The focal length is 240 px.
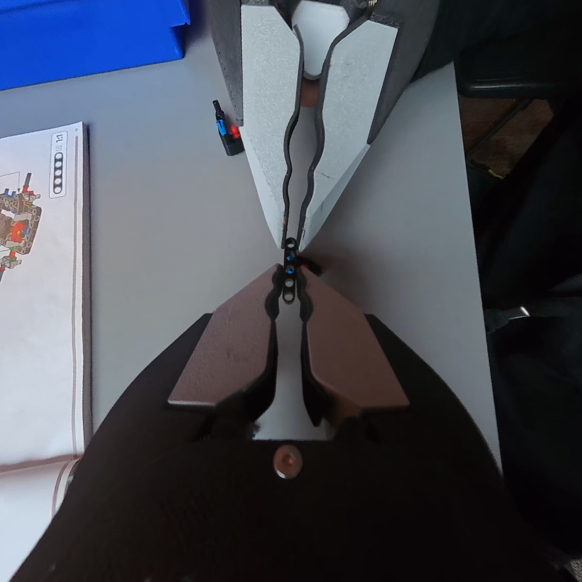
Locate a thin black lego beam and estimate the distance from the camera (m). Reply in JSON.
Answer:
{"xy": [289, 285], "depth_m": 0.138}

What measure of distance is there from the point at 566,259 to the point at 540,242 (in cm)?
2.0

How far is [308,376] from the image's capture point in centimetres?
7.2

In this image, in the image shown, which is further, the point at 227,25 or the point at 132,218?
the point at 132,218

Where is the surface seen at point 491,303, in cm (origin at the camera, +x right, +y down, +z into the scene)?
(15.8, 1.0, 19.2)

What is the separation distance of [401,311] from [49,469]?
0.243 meters

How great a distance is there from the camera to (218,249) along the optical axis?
0.603 feet

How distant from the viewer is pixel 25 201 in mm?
198

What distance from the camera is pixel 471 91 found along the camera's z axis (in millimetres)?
231

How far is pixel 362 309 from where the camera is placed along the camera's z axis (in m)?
0.169

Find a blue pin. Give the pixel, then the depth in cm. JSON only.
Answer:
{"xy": [290, 259], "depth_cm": 14.1}

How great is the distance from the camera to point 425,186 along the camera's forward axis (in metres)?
0.183

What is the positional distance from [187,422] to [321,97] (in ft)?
0.437

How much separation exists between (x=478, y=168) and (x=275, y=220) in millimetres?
309

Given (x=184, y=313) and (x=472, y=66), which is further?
(x=472, y=66)

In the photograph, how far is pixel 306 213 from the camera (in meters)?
0.129

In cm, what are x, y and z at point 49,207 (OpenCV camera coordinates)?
(-19.2, -6.7, 19.5)

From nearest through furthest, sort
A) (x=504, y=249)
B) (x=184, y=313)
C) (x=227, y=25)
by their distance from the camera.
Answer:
(x=227, y=25)
(x=184, y=313)
(x=504, y=249)

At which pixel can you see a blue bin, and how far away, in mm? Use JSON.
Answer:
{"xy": [88, 41], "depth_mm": 199}

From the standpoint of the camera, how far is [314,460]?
0.050 meters
